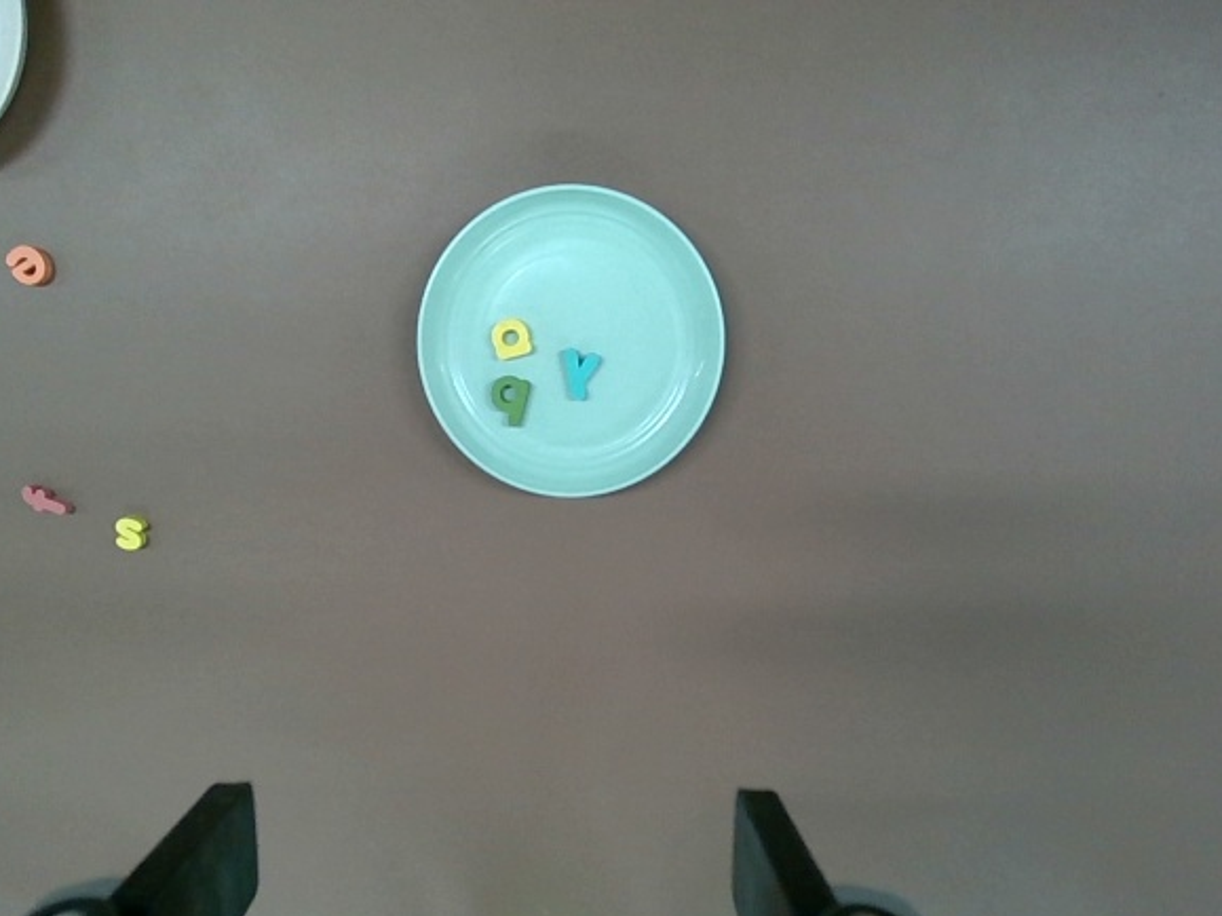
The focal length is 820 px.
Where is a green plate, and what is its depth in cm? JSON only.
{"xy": [615, 254], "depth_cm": 53.0}
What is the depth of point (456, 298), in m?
0.536
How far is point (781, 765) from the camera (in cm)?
62.1
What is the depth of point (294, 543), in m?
0.598
